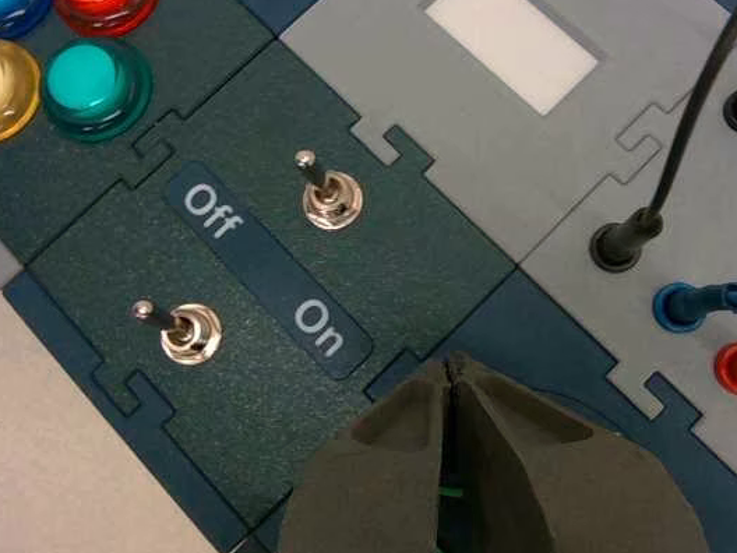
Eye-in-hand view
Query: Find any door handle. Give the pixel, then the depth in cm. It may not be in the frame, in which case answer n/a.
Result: n/a
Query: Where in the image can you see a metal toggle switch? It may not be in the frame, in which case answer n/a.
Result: (190, 333)
